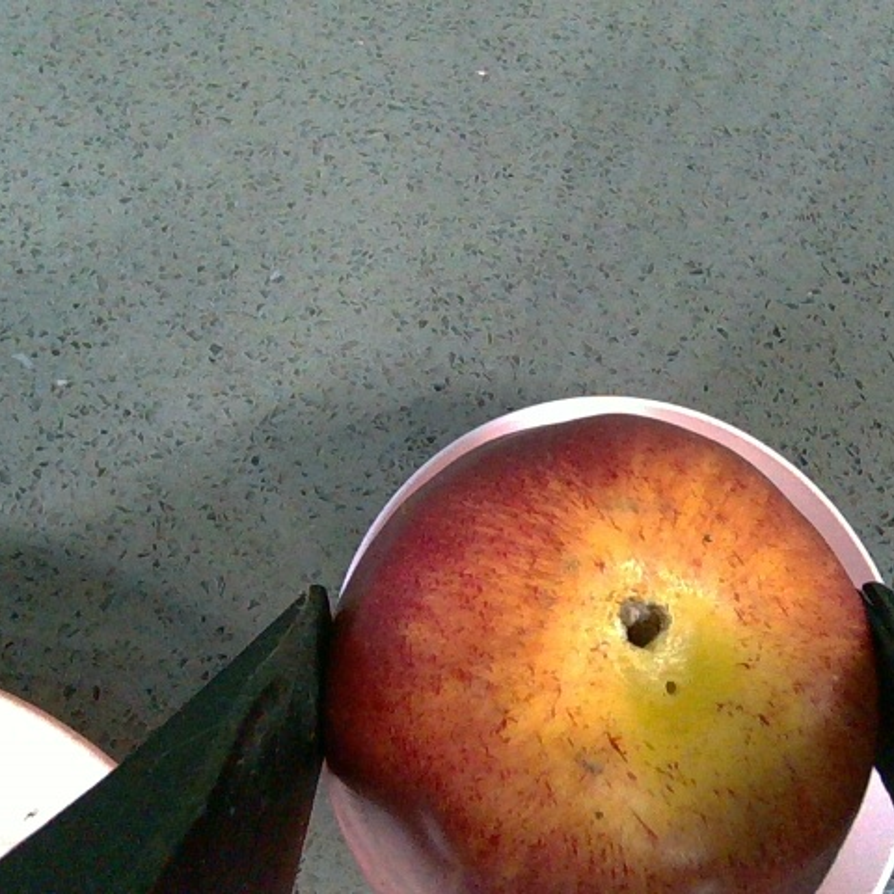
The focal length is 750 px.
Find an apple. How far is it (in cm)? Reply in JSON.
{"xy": [602, 684], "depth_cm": 7.9}
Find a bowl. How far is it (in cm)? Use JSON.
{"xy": [392, 855], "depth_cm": 8.3}
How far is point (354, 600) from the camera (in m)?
0.093
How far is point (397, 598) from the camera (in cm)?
8.7
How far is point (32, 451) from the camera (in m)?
0.185
